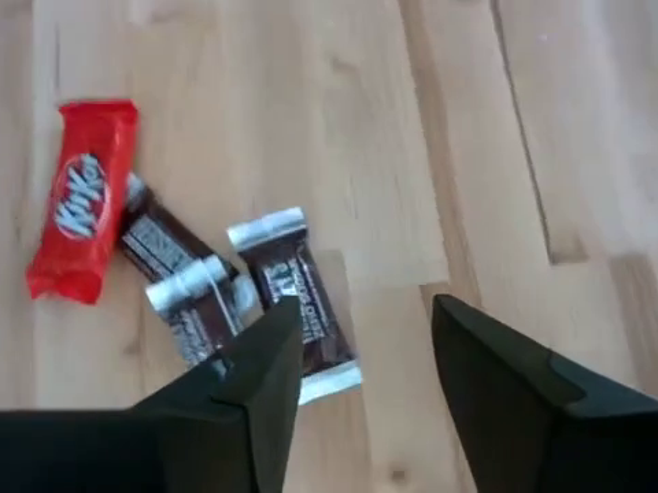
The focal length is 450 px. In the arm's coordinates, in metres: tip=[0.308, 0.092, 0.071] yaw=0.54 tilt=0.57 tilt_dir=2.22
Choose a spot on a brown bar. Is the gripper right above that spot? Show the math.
Brown bar: at (317, 321)
Where the gripper would land: (374, 327)
Error right in the picture ≈ -0.023 m
Error up in the picture ≈ 0.002 m
Picture right, in the arm's axes = (cos(yaw), sin(yaw)) = (cos(0.54), sin(0.54)) = (0.858, 0.514)
Picture up, in the arm's axes = (-sin(yaw), cos(yaw)) = (-0.514, 0.858)
Move = error right × picture right + error up × picture up = -0.023 × (0.858, 0.514) + 0.002 × (-0.514, 0.858) = (-0.021, -0.010) m
New position = tip + move = (0.308, 0.092) + (-0.021, -0.010) = (0.287, 0.082) m
Distance to move = √((-0.021)² + (-0.010)²) = 0.023 m
Lined up (within 0.02 m)? 0.023 ≥ 0.02, so no
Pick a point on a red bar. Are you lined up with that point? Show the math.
Red bar: at (84, 199)
Where the gripper would land: (374, 327)
Error right in the picture ≈ -0.118 m
Error up in the picture ≈ 0.051 m
Picture right, in the arm's axes = (cos(yaw), sin(yaw)) = (cos(0.54), sin(0.54)) = (0.858, 0.514)
Picture up, in the arm's axes = (-sin(yaw), cos(yaw)) = (-0.514, 0.858)
Move = error right × picture right + error up × picture up = -0.118 × (0.858, 0.514) + 0.051 × (-0.514, 0.858) = (-0.127, -0.017) m
New position = tip + move = (0.308, 0.092) + (-0.127, -0.017) = (0.181, 0.075) m
Distance to move = √((-0.127)² + (-0.017)²) = 0.128 m
Lined up (within 0.02 m)? 0.128 ≥ 0.02, so no
